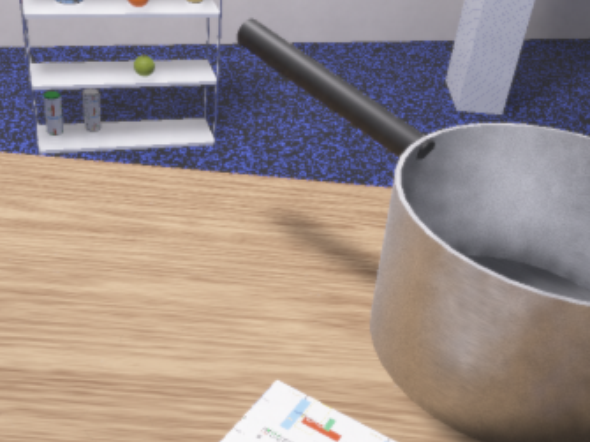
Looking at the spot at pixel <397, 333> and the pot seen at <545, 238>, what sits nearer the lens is the spot at pixel <397, 333>.
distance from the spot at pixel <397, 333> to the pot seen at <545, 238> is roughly 179 mm
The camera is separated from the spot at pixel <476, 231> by 578 mm.
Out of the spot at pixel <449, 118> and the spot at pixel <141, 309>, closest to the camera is the spot at pixel <141, 309>.
